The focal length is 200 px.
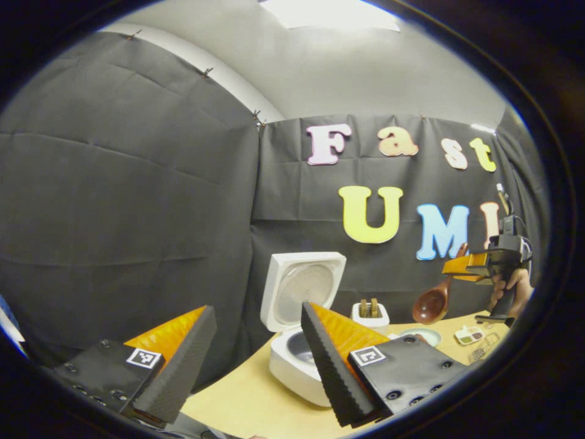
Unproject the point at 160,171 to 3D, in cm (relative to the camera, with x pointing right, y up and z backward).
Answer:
(-49.2, 21.8, -59.5)

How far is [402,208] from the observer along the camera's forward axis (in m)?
0.922

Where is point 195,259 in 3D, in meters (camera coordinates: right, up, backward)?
(-0.423, -0.203, -0.768)

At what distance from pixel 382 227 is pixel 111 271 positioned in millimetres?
1168

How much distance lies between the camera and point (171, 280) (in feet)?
2.076

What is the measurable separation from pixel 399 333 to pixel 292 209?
958 millimetres

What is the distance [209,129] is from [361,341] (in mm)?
1085

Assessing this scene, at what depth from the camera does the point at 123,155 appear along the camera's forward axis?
0.429m

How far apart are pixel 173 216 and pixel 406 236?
1.094 meters

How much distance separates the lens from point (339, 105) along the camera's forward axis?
2507 mm

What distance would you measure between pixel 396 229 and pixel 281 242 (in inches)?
25.07

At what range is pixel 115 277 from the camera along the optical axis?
403 millimetres

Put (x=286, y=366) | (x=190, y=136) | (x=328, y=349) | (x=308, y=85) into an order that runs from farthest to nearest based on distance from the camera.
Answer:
(x=308, y=85) → (x=190, y=136) → (x=286, y=366) → (x=328, y=349)

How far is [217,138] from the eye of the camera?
912 millimetres

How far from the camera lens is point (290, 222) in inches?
43.69

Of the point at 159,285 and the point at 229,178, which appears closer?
the point at 159,285

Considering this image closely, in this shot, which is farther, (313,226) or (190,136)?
(313,226)

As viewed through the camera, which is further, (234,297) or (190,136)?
(234,297)

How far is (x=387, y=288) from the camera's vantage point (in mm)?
874

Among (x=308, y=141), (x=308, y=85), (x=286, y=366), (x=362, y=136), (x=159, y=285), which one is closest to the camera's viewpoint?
(x=286, y=366)

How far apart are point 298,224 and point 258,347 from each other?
3.101 ft

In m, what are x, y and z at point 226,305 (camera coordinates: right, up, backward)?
(-0.339, -0.533, -0.912)

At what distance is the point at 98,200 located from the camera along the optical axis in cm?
35.8
